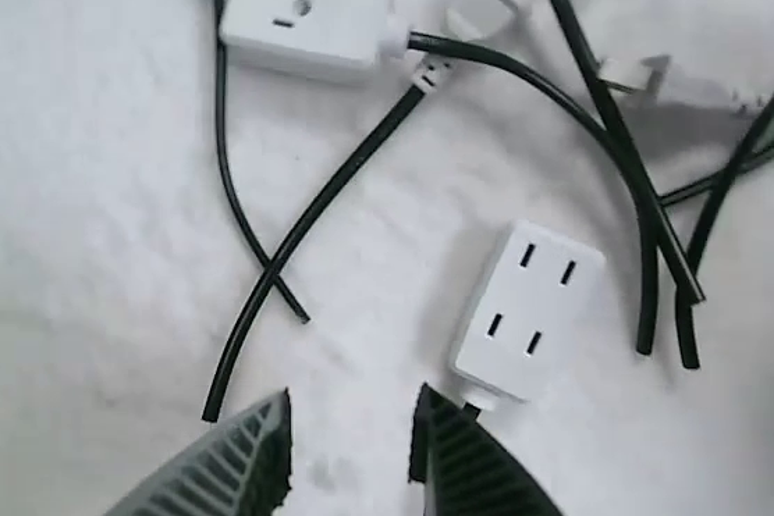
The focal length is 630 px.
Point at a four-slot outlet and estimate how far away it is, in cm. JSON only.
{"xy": [528, 309], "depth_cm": 18.9}
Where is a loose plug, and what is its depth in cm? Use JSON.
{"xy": [648, 77], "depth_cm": 18.1}
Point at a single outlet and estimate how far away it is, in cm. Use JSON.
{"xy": [301, 14], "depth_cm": 19.0}
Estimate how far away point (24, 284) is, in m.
0.234
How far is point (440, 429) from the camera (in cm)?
11.2
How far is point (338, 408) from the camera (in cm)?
21.0
